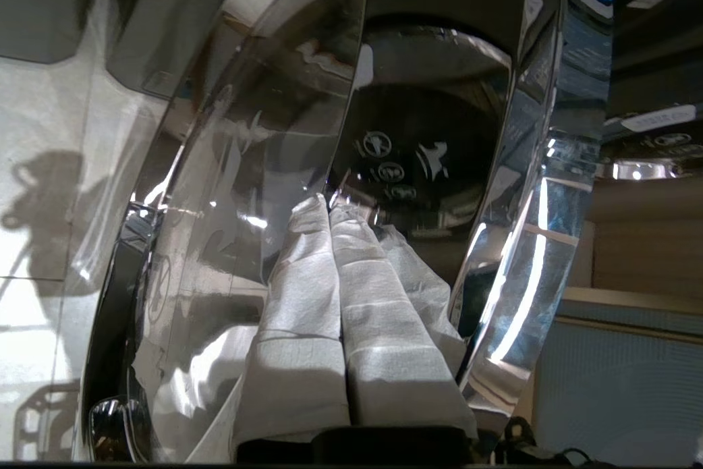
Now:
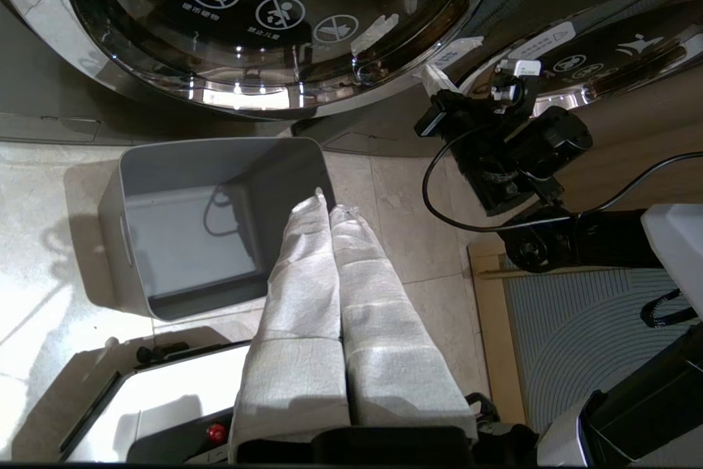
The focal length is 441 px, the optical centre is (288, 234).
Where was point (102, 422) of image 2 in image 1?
[200, 361]
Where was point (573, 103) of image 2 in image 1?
[660, 173]
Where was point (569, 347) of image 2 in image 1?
[589, 398]
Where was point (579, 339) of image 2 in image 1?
[602, 393]
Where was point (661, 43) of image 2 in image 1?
out of view
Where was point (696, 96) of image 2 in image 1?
out of view
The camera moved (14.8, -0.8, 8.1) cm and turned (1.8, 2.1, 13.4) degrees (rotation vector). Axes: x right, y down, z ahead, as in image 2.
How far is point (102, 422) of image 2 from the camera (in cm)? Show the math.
In image 1: (200, 361)
Lens distortion: small
With the camera's turn undone = (200, 361) rotated by (-1.8, -2.1, -13.4) degrees = (216, 396)
Shift in x = 216 - 102 = 114 px
Pixels from centre = 216 - 288 = -72 px
Depth = (focal length · move right - pixels from centre · move ahead) / shift = (441 · 14.8 - (-72) · 8.1) / 114 = (6526.8 - (-583.2)) / 114 = 7110 / 114 = 62.4 cm
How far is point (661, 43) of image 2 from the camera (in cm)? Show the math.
In image 1: out of view, so can't triangulate
Estimated depth ≈ 82.4 cm
